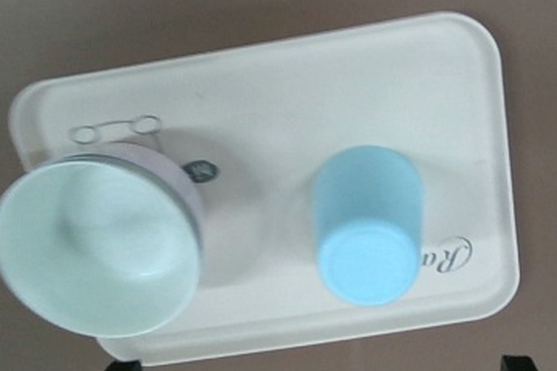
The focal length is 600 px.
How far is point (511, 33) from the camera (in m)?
0.36
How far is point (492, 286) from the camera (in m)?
0.43
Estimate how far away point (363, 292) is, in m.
0.33
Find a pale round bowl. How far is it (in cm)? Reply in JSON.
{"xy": [98, 247], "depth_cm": 39.7}
